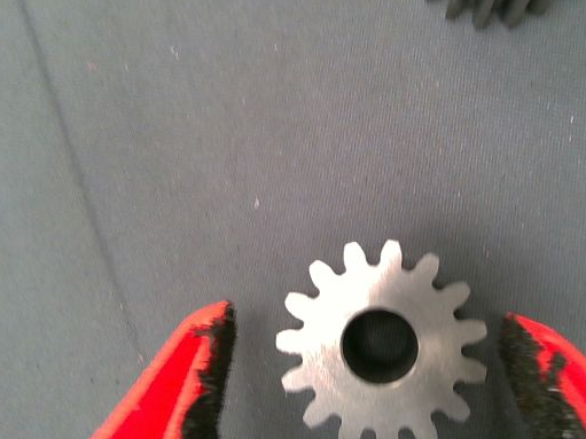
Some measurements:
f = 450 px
Tell me the distance from the viewpoint to the spot at pixel (x=330, y=212). No need to be exact. -> 11 cm
Let me know whether the spot at pixel (x=215, y=344) is farther from the camera than 10 cm. (Y/N) -> N
distance from camera to the spot at pixel (x=288, y=200)? No need to be exact. -> 12 cm
From this vantage point, how far off is the spot at pixel (x=10, y=158)? No need to be exact. -> 13 cm
The spot at pixel (x=85, y=6) — depth? No need to be exact. -> 14 cm
Camera distance of the spot at pixel (x=379, y=318)? No need to be exact. -> 10 cm
What is the distance between the camera and the spot at pixel (x=320, y=397)? No need to be exact. -> 10 cm
